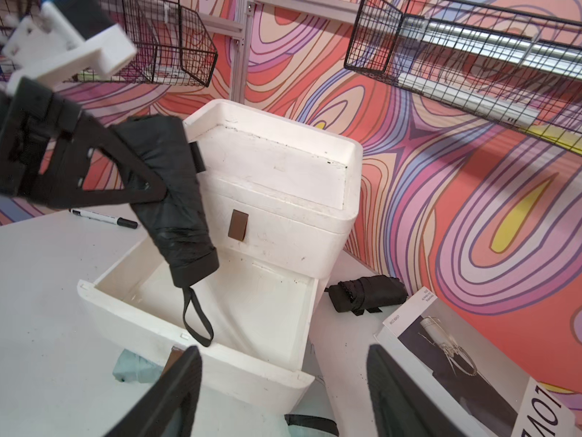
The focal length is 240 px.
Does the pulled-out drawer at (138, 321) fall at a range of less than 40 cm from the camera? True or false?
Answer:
True.
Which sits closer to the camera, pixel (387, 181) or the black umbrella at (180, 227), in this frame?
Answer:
black umbrella at (180, 227)
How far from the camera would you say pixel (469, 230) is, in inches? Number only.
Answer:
20
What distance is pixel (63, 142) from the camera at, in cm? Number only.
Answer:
17
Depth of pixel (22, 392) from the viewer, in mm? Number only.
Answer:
292
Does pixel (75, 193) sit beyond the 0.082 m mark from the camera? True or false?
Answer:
True.
